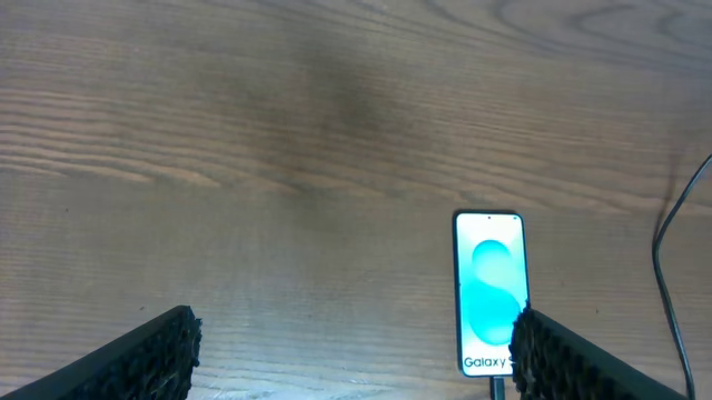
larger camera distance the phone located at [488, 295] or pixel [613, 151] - Pixel [613, 151]
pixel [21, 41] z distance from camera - 341 mm
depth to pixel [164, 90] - 352 mm
